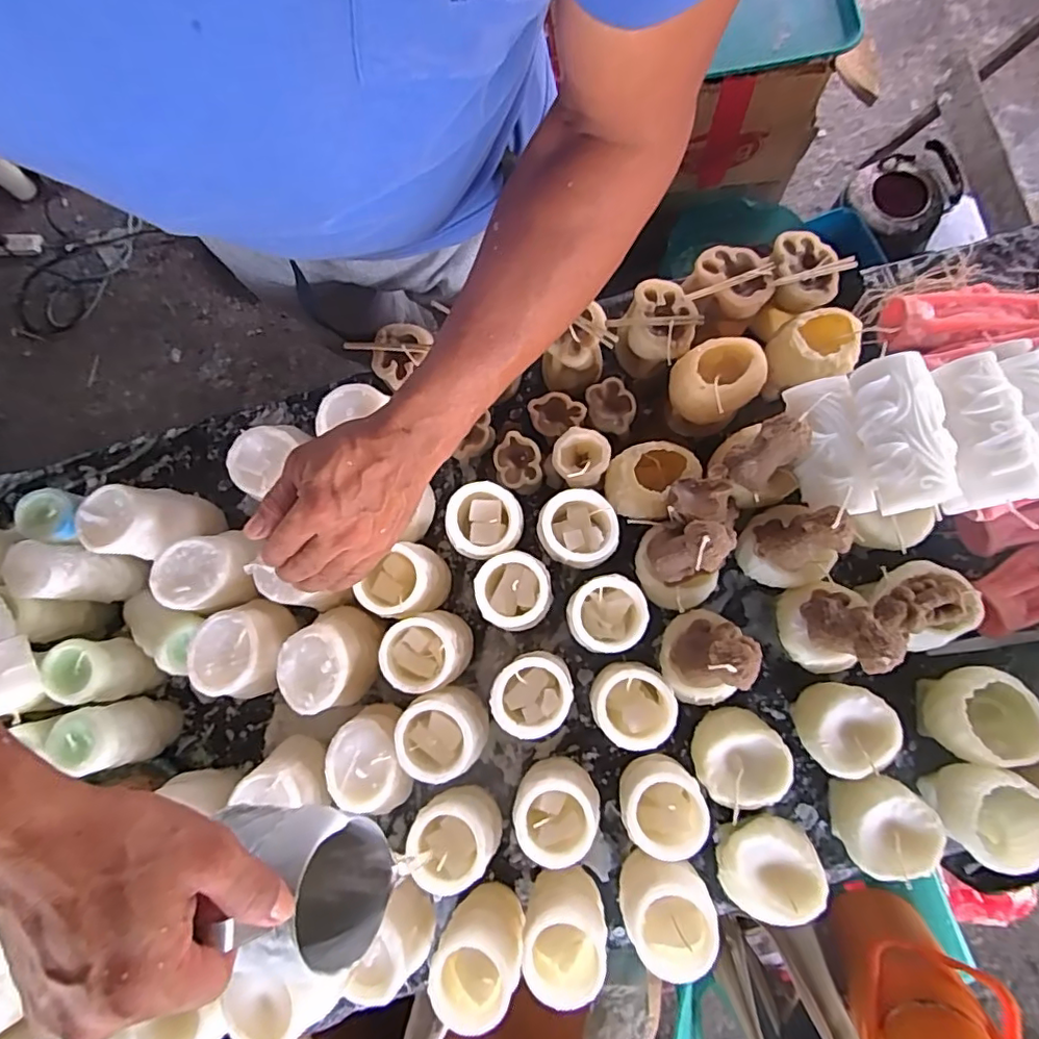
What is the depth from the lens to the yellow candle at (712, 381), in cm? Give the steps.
Edges: (668, 380), (767, 380)
Actual size parallel to the image plane ≈ 8.8 cm
Apparent size = 767 - 668 = 99 px
Focal length ≈ 580 px
Distance = focal length * actual size / apparent size = 580 * 8.8 / 99 = 51.6 cm
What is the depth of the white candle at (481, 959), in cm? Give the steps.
Edges: (506, 885), (449, 1032)
Actual size parallel to the image plane ≈ 12.4 cm
Apparent size = sqrt((506 - 449)^2 + (1032 - 885)^2) = 158 px
Distance = focal length * actual size / apparent size = 580 * 12.4 / 158 = 45.5 cm
